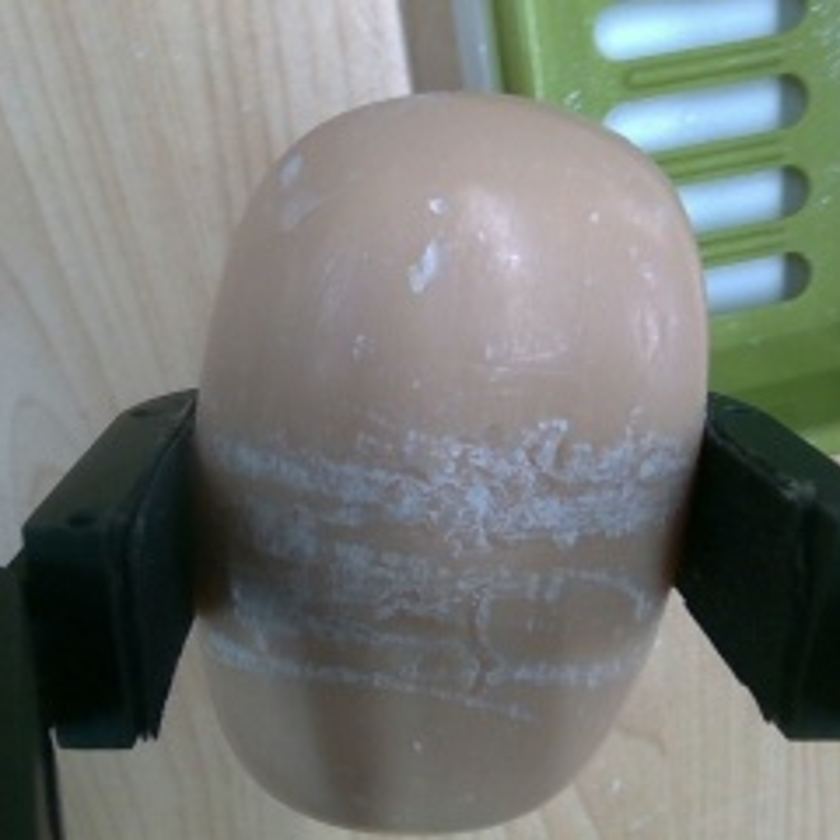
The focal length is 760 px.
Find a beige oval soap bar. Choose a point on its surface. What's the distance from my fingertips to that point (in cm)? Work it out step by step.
Where the fingertips would meet: pixel (450, 463), depth ≈ 11.2 cm
Beige oval soap bar: pixel (456, 372), depth ≈ 6.6 cm
Forward = object depth − fingertip depth = 6.6 − 11.2 = -4.6 cm
Right of the fingertips ≈ -0.3 cm
Down from the fingertips ≈ -1.1 cm
Distance = √(forward² + right² + down²) = √((-4.6)² + (-0.3)² + (-1.1)²) = 4.7 cm
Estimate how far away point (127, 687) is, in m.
0.065
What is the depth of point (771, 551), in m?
0.071
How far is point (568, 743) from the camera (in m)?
0.081
